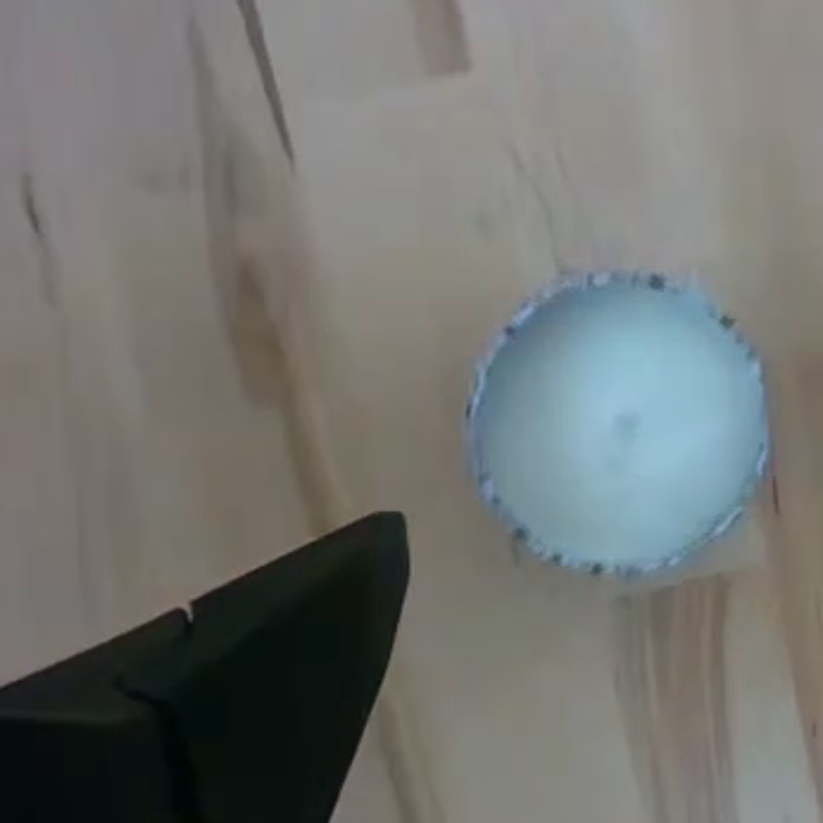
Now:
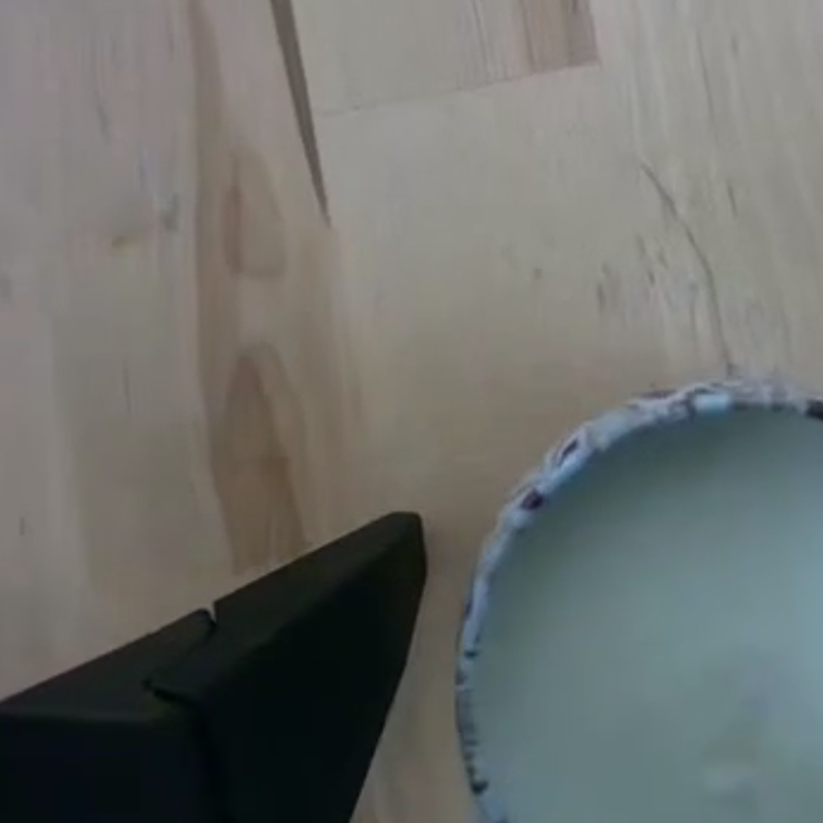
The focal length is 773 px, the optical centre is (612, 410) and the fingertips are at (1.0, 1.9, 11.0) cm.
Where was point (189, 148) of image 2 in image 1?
[194, 126]
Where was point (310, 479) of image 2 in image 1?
[295, 347]
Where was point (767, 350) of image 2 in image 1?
[584, 261]
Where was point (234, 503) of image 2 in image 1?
[244, 361]
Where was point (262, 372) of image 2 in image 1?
[256, 276]
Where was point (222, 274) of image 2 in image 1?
[223, 213]
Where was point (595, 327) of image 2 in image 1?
[481, 246]
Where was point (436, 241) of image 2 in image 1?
[372, 189]
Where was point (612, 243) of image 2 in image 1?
[488, 193]
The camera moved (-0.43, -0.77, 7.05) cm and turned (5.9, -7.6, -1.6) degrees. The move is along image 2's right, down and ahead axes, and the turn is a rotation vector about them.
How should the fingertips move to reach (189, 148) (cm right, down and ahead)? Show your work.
In image 1: (194, 126)
Lens distortion: small
With the camera's turn undone = (194, 126) rotated by (-5.9, 7.6, 1.6) degrees = (335, 218)
Parallax in x = 335 - 189 = 146 px
Pixels from centre = 335 - 612 = -277 px
Depth = (focal length × move right - pixels from centre × move ahead) / parallax = (773 × (-0.43) - (-277) × 7.05) / 146 = (-332.39 - (-1952.85)) / 146 = 1620.46 / 146 = 11.1 cm
Right of the camera = (x - centre x) × depth / focal length = (189 - 612) × 11.1 / 773 = -6.1 cm
Down from the camera = (y - centre y) × depth / focal length = (148 - 410) × 11.1 / 773 = -3.8 cm
From the fingertips = (right, down, depth) - fingertips = (-6.1, -3.8, 11.1) - (1.0, 1.9, 11.0) = (-7.1, -5.7, 0.1) cm
Between the fingers? no
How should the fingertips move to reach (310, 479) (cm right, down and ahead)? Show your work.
In image 1: (295, 347)
Lens distortion: small
With the camera's turn undone = (295, 347) rotated by (-5.9, 7.6, 1.6) degrees = (411, 421)
Parallax in x = 411 - 310 = 101 px
Pixels from centre = 411 - 612 = -201 px
Depth = (focal length × move right - pixels from centre × move ahead) / parallax = (773 × (-0.43) - (-201) × 7.05) / 101 = (-332.39 - (-1417.05)) / 101 = 1084.66 / 101 = 10.7 cm
Right of the camera = (x - centre x) × depth / focal length = (310 - 612) × 10.7 / 773 = -4.2 cm
Down from the camera = (y - centre y) × depth / focal length = (479 - 410) × 10.7 / 773 = 1.0 cm
From the fingertips = (right, down, depth) - fingertips = (-4.2, 1.0, 10.7) - (1.0, 1.9, 11.0) = (-5.2, -0.9, -0.3) cm
Between the fingers? no
